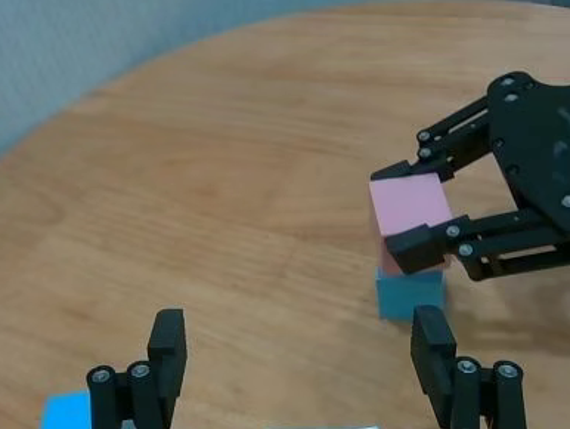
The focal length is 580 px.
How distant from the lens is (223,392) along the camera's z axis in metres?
0.279

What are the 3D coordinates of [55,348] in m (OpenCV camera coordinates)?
(-0.124, 0.072, 0.314)

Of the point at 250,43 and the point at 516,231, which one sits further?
the point at 250,43

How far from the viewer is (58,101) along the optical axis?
19.50 inches

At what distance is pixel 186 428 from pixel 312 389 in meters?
0.059

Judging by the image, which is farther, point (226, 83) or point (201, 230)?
point (226, 83)

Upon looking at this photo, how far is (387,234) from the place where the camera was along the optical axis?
0.239 meters

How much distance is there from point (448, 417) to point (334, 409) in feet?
0.413

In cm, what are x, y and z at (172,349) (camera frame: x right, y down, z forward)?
(-3.0, 3.6, 15.7)

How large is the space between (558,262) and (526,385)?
0.234 ft

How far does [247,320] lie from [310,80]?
227mm

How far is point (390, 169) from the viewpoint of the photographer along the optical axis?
260 mm

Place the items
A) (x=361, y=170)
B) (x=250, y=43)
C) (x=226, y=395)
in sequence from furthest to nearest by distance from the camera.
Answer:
(x=250, y=43), (x=361, y=170), (x=226, y=395)

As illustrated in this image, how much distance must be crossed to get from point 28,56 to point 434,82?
32.6cm

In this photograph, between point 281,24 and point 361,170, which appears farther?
point 281,24

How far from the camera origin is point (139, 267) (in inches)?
13.64

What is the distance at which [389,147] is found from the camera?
15.11 inches

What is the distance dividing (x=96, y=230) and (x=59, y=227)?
30 millimetres

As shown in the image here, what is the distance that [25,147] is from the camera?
1.528ft

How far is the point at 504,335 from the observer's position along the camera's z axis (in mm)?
275

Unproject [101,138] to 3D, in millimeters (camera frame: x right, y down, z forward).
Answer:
(-147, -61, 455)

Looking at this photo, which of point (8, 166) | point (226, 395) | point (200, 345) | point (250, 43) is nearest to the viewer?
point (226, 395)

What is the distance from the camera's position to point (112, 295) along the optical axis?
33.5 cm
